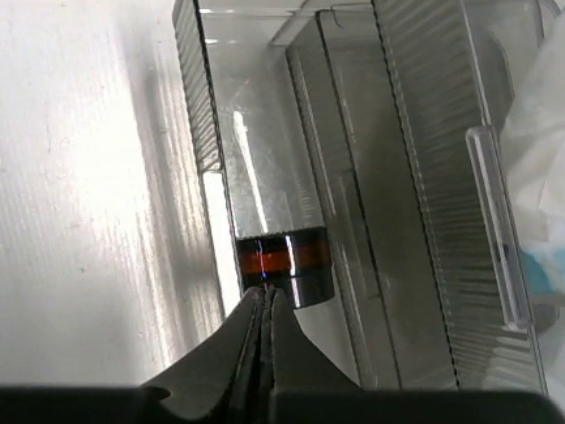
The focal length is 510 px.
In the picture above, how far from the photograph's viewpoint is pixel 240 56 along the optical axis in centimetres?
31.5

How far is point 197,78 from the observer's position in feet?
0.69

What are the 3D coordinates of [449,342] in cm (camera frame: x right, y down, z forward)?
(7.4, 5.8, 22.1)

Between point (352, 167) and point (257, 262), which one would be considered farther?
point (352, 167)

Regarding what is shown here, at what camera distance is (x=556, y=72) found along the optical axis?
0.663ft

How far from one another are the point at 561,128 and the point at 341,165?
11.6 cm

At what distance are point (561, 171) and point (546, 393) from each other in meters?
0.08

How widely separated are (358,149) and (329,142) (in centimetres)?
3.1

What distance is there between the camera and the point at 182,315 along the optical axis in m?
0.29

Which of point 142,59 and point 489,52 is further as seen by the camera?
point 142,59

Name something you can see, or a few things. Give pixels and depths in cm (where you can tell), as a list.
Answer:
- small round dark jar (286, 265): 20.6 cm
- pulled-out bottom drawer (212, 80)

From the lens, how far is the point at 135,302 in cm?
28.2

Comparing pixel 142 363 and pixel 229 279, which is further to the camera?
pixel 142 363

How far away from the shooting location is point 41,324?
0.27 m

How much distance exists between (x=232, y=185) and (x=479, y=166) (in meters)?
0.17

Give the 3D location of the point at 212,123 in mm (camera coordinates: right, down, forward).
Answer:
(-27, -34, 198)

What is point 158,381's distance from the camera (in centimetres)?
8.1

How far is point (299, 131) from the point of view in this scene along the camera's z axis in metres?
0.32
